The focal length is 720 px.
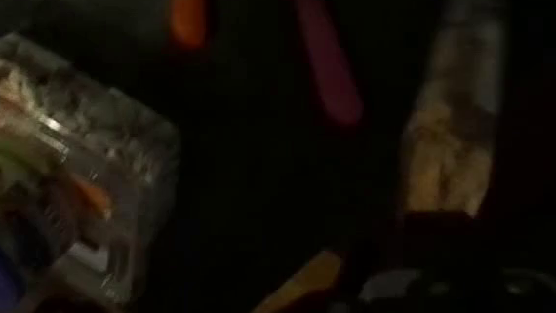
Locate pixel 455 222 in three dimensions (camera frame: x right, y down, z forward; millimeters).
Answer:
(39, 15, 157)

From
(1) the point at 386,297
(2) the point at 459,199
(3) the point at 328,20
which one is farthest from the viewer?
(3) the point at 328,20

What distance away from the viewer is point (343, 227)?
431 mm

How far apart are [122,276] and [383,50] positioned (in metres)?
0.266

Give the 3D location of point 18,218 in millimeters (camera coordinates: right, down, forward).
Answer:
(-157, 38, 441)

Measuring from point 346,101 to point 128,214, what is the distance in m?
0.168

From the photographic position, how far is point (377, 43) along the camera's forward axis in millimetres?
336

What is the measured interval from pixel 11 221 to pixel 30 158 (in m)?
0.043

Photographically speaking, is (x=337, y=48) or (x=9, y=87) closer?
(x=337, y=48)

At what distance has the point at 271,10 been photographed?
0.357m

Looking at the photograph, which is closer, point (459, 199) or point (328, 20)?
point (459, 199)

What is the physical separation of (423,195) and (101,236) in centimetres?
34.8

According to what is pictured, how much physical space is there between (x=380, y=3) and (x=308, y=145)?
0.106 metres

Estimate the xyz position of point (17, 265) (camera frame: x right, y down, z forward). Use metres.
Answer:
(-0.158, 0.066, 0.442)

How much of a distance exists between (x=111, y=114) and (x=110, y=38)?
4.7cm

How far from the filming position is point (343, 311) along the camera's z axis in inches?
4.65

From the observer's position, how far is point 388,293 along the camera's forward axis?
13.3cm

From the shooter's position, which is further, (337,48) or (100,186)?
(100,186)

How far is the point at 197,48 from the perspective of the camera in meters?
0.402

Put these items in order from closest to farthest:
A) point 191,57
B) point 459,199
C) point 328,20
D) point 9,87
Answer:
point 459,199
point 328,20
point 191,57
point 9,87

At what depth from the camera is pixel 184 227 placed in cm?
52.4

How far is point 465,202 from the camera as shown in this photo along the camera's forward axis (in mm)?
170

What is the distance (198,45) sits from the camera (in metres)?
0.394
